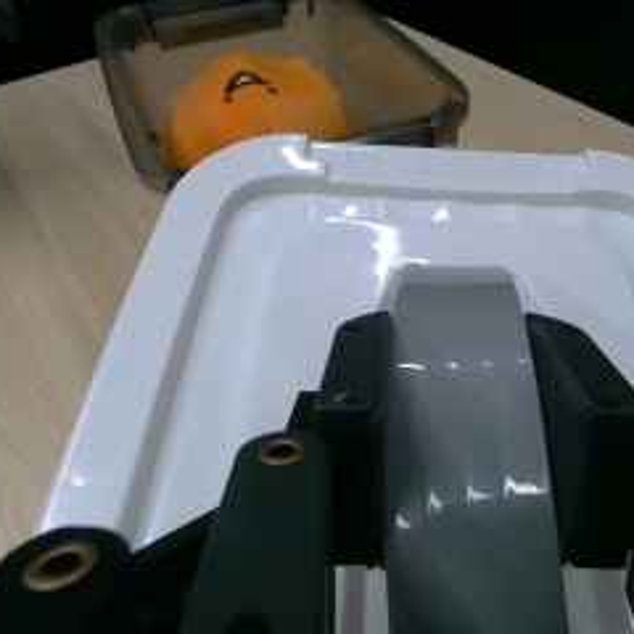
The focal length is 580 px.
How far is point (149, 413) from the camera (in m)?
0.10
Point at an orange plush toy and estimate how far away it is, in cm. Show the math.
Location: (241, 99)
Edge pixels: (167, 119), (335, 84)
Size in pixels = sqrt((335 - 167)**2 + (119 - 84)**2) = 172 px
Actual size ~ 10.8 cm
Depth = focal length * actual size / size in pixels = 580 * 10.8 / 172 = 36.4 cm
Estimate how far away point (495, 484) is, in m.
0.08
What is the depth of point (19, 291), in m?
0.38
